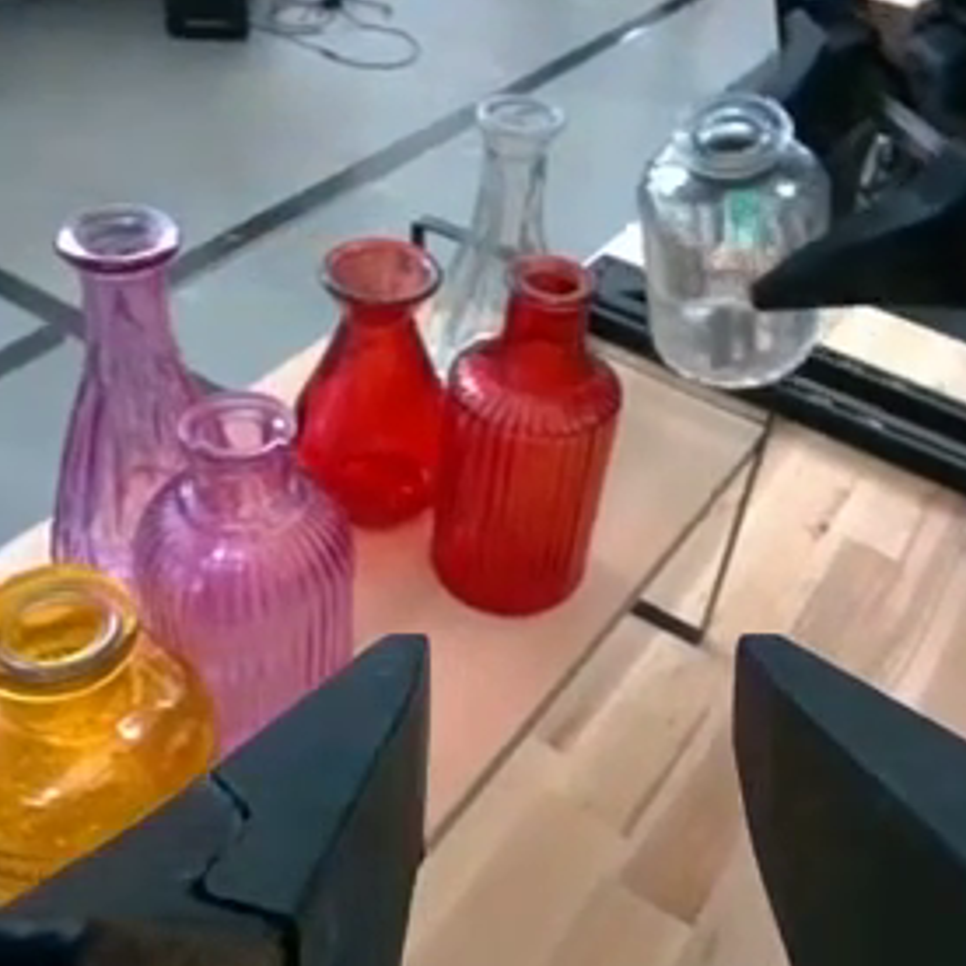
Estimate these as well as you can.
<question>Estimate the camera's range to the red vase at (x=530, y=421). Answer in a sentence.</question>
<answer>Seen from the camera, the red vase at (x=530, y=421) lies at a depth of 0.367 meters.</answer>
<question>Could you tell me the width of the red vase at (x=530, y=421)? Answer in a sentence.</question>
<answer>The red vase at (x=530, y=421) measures 0.056 meters across.</answer>
